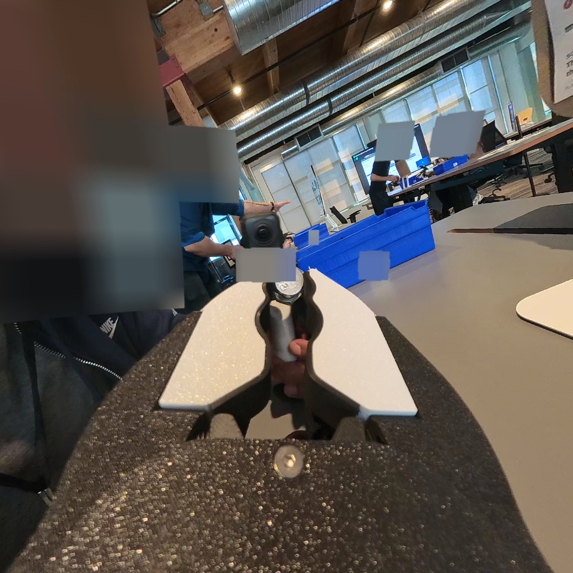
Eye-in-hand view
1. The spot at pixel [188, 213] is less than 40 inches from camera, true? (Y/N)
N
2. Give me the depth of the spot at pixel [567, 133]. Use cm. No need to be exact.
171 centimeters
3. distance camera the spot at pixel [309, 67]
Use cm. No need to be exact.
446 centimeters
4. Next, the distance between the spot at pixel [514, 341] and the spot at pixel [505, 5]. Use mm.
7591 millimeters
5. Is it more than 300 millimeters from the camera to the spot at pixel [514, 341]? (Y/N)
N
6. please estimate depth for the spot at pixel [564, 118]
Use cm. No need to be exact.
305 centimeters
